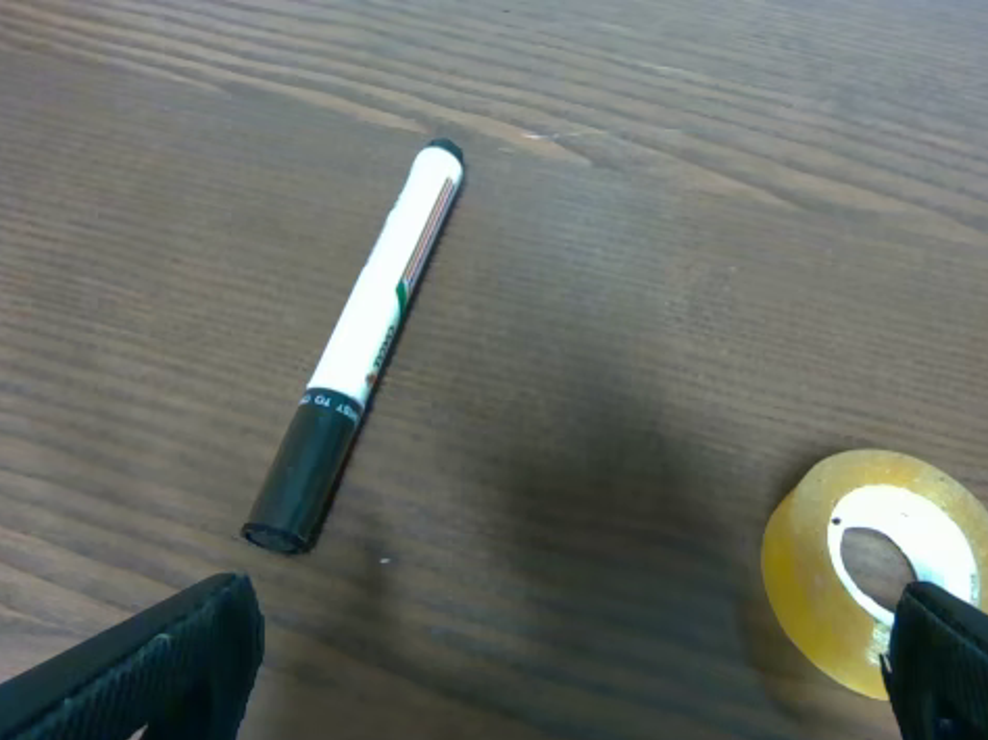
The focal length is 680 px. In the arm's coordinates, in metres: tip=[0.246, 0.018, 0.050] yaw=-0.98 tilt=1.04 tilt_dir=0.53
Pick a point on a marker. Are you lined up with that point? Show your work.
Marker: pixel (288, 511)
Going straight down, the gripper lands at: (534, 690)
Offset right in the picture ≈ -0.060 m
Offset up in the picture ≈ 0.035 m
Picture right, in the arm's axes = (cos(yaw), sin(yaw)) = (cos(-0.98), sin(-0.98)) = (0.557, -0.830)
Picture up, in the arm's axes = (-sin(yaw), cos(yaw)) = (0.830, 0.557)
Move = offset right × picture right + offset up × picture up = -0.060 × (0.557, -0.830) + 0.035 × (0.830, 0.557) = (-0.004, 0.069) m
New position = tip + move = (0.246, 0.018) + (-0.004, 0.069) = (0.242, 0.087) m
Length of the move = √((-0.004)² + 0.069²) = 0.069 m
Lined up (within 0.02 m)? 0.069 ≥ 0.02, so no
